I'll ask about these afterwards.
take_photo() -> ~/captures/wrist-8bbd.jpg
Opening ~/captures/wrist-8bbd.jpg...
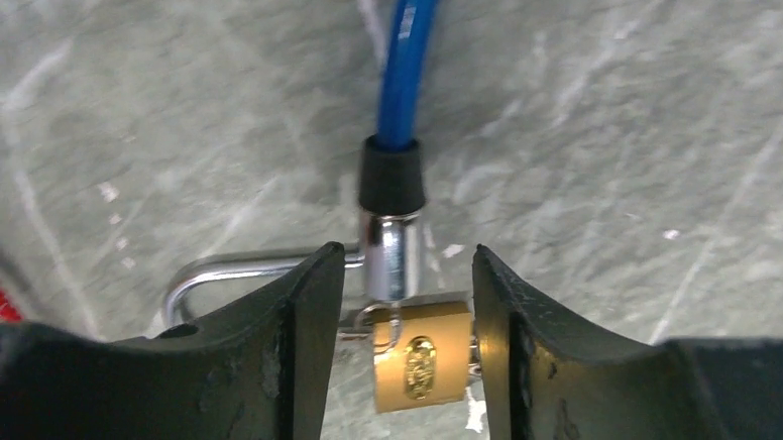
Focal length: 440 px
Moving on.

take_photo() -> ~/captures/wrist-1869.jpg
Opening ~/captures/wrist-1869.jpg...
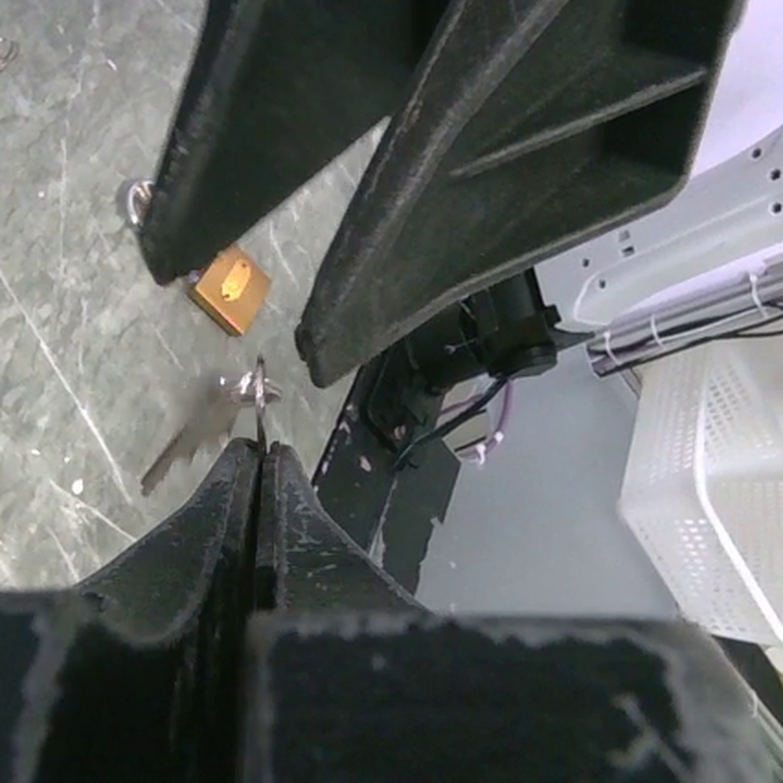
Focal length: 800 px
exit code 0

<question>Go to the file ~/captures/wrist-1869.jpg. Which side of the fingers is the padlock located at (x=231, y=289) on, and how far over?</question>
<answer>About 41 mm to the left, I think.</answer>
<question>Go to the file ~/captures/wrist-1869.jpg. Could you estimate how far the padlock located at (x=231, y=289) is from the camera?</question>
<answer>Close to 527 mm.</answer>
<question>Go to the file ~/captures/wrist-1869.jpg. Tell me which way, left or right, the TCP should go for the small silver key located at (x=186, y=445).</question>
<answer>Left, that's it.</answer>
